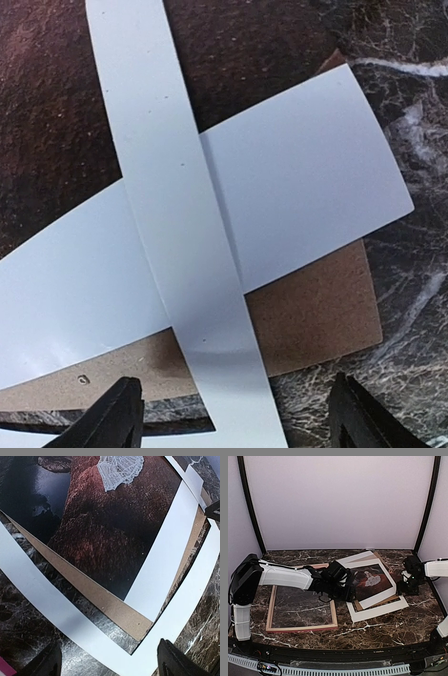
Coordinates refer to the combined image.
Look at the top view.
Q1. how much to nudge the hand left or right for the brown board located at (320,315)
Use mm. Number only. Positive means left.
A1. -27

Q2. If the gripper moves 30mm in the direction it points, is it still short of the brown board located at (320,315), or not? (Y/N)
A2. N

